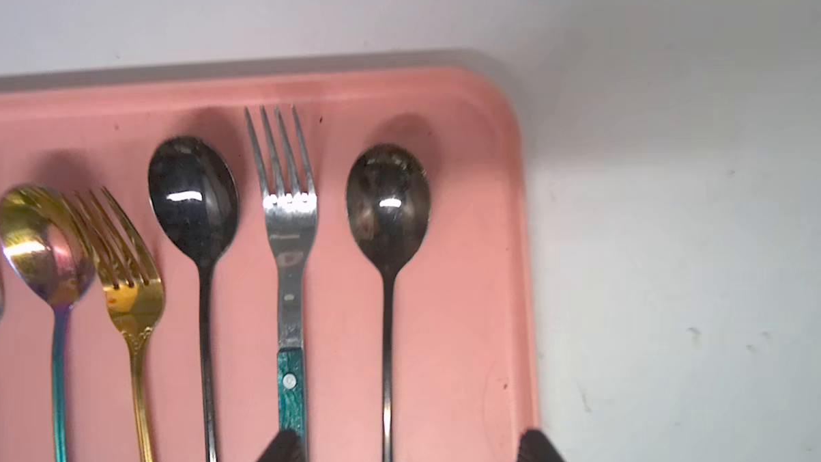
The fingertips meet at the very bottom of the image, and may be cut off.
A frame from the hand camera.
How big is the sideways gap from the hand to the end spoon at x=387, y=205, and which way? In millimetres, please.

Left: 11 mm

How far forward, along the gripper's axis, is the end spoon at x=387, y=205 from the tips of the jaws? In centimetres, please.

Roughly 10.9 cm

